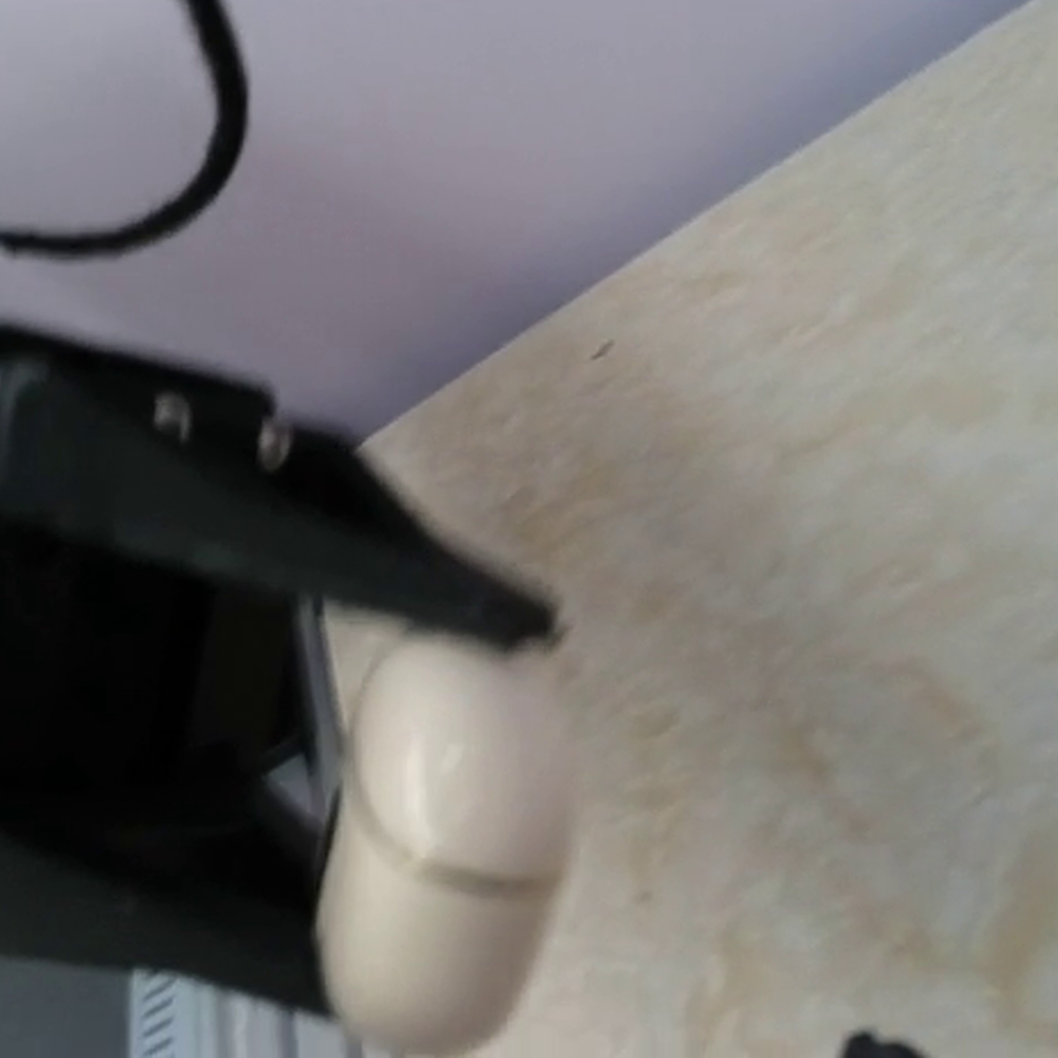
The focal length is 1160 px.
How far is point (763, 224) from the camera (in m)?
0.705
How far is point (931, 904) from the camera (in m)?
0.331
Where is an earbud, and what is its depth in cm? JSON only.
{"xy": [451, 836], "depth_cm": 11.0}
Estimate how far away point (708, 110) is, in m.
0.779
